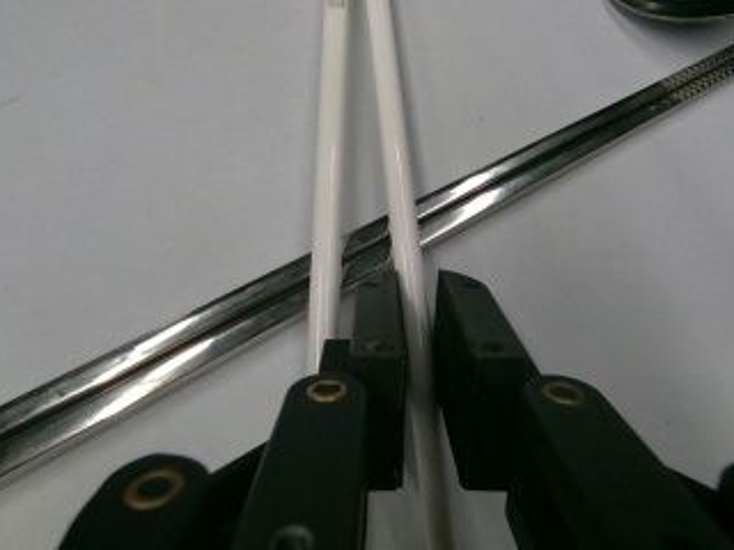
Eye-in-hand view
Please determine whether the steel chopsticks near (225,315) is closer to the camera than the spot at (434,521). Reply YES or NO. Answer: NO.
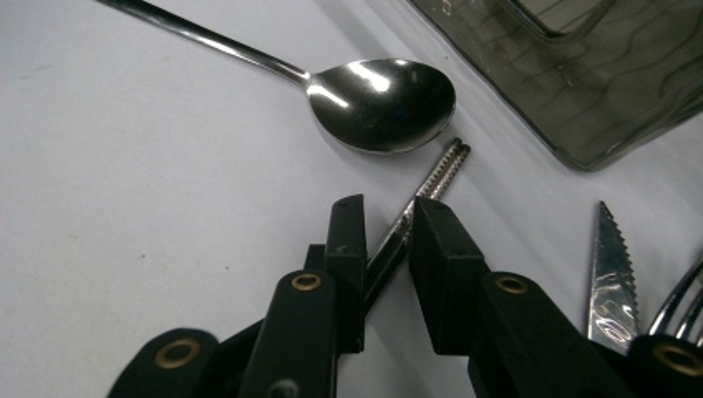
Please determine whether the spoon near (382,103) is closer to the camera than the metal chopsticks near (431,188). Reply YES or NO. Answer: YES.
